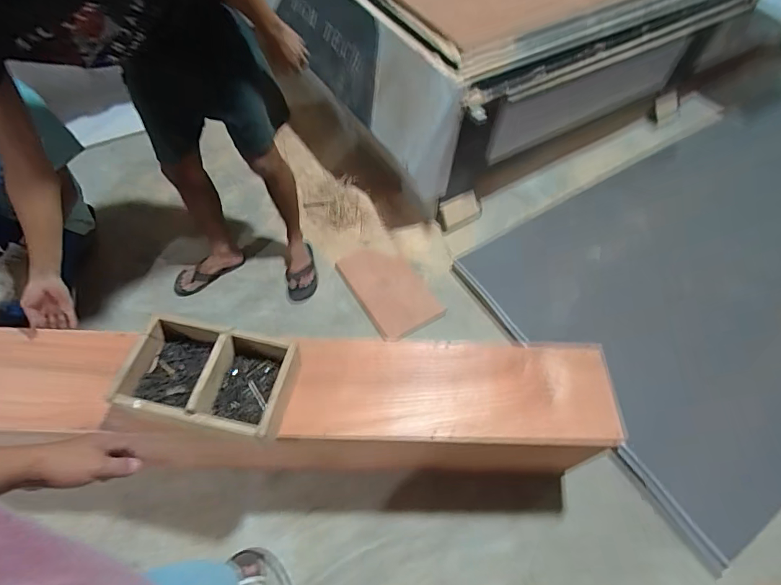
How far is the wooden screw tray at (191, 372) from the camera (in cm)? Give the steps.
Endpoints: (118, 374), (292, 394)
Actual span ≈ 38.4 cm
Apparent span = √((292 − 118)² + (394 − 374)²) = 175 px
Focal length ≈ 430 px
Depth = focal length × actual span / apparent span = 430 × 38.4 / 175 = 94.4 cm
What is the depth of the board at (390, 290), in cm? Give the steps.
Endpoints: (360, 249), (414, 331)
Actual span ≈ 38.4 cm
Apparent span = √((414 − 360)² + (331 − 249)²) = 98 px
Depth = focal length × actual span / apparent span = 430 × 38.4 / 98 = 168.5 cm
